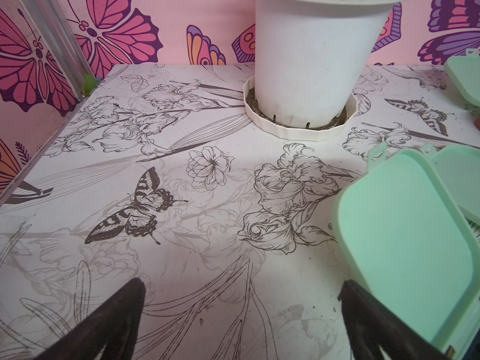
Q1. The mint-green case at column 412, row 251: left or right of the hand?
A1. Confirmed: right.

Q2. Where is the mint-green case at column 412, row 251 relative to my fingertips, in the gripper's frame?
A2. It's 0.120 m right, 0.021 m down and 0.043 m forward.

